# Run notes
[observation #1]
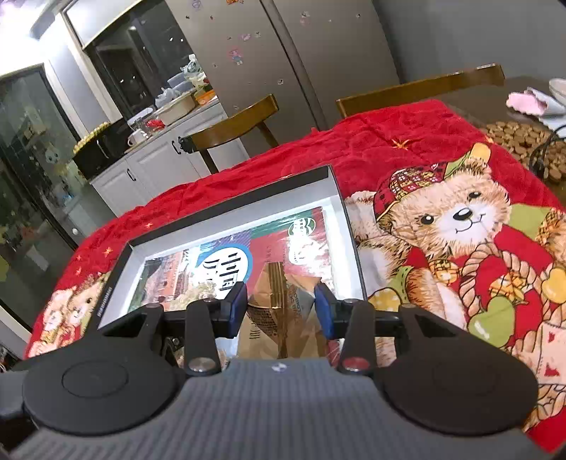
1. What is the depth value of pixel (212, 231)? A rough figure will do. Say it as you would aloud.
Three hundred thirty-two millimetres.
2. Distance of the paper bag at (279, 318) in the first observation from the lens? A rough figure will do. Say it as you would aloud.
One hundred twenty-four millimetres.
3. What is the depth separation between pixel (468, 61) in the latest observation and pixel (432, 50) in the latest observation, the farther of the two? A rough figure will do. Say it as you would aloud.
One hundred seventy-two millimetres.
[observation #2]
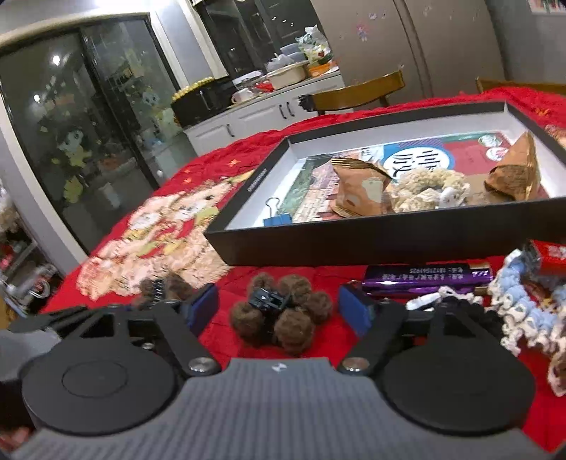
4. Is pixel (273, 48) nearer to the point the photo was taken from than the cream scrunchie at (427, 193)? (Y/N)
N.
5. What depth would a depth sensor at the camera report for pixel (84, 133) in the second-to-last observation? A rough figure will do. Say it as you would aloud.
One thousand eight hundred twenty-nine millimetres.
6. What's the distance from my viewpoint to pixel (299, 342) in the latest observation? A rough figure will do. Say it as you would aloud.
One hundred twenty-one millimetres.
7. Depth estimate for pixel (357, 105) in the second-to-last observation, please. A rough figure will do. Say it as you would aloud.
Five hundred twenty-six millimetres.
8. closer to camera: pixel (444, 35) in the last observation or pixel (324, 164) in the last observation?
Pixel (324, 164) in the last observation.
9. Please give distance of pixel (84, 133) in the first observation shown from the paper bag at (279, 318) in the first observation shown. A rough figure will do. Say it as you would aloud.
Two thousand six hundred thirty-nine millimetres.
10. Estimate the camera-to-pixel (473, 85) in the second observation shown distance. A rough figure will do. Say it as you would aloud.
Nine hundred thirty-two millimetres.
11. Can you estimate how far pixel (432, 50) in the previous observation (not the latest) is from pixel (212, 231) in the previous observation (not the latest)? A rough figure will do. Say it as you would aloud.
One thousand one hundred sixty-nine millimetres.
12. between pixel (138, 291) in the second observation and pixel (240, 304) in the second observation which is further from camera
Pixel (138, 291) in the second observation.
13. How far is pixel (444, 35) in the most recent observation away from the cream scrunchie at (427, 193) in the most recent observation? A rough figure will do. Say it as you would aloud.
One thousand three hundred twenty-four millimetres.
